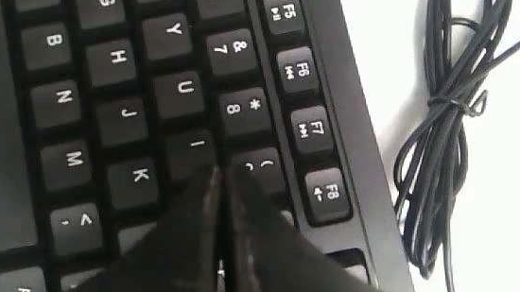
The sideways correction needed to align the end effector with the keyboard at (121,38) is 3.1 cm to the left.
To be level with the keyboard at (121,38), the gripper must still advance 4.4 cm.
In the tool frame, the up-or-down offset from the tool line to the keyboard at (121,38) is 3.8 cm up.
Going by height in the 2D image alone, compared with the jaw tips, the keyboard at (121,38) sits higher.
